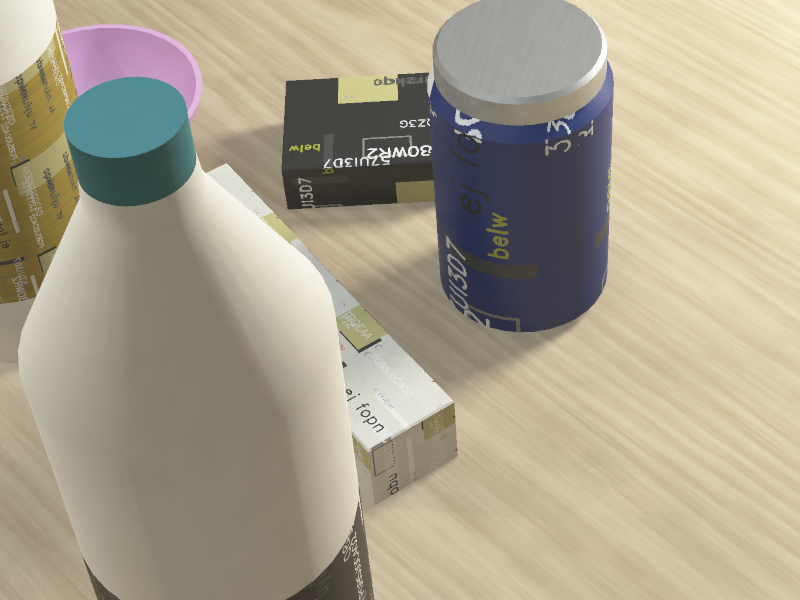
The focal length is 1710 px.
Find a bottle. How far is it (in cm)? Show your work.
Position in the image: (189, 377)
Edges: (19, 370), (336, 326)
Size in pixels = sqrt((336 - 19)^2 + (370 - 326)^2) = 320 px
Physical size: about 8.7 cm
Depth = focal length * physical size / size in pixels = 1710 * 8.7 / 320 = 46.5 cm
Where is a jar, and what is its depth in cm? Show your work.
Position in the image: (521, 161)
Edges: (433, 166), (610, 166)
Size in pixels = 610 - 433 = 177 px
Physical size: about 7.5 cm
Depth = focal length * physical size / size in pixels = 1710 * 7.5 / 177 = 72.5 cm
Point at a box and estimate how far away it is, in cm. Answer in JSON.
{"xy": [357, 141], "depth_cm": 83.1}
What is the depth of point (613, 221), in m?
0.82
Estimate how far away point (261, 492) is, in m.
0.46
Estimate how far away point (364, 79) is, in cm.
86.2
